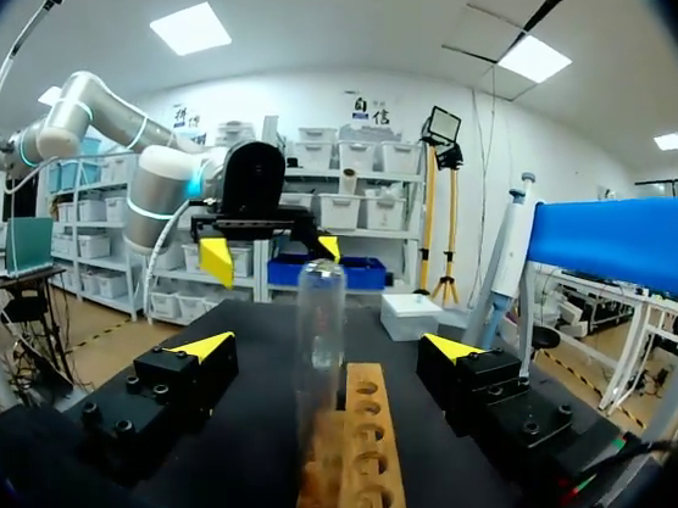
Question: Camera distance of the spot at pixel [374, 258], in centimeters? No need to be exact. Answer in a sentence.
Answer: From the lens, the spot at pixel [374, 258] is about 228 centimeters away.

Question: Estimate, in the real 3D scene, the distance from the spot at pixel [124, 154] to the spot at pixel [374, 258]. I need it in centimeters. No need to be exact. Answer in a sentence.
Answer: The direct distance between the spot at pixel [124, 154] and the spot at pixel [374, 258] works out to 268 centimeters.

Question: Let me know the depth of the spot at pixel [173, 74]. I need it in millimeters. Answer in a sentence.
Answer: The depth of the spot at pixel [173, 74] is 1889 millimeters.

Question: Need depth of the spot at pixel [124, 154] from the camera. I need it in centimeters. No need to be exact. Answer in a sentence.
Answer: The estimated depth of the spot at pixel [124, 154] from the camera is 173 centimeters.

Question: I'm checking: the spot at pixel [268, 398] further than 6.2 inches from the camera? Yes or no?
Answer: yes

